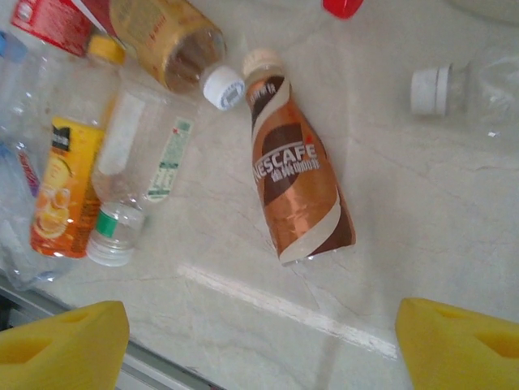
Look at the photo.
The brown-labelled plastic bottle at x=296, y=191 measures 51mm across.
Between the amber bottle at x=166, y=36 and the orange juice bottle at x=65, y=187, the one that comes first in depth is the amber bottle.
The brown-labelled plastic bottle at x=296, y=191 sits 205mm from the camera.
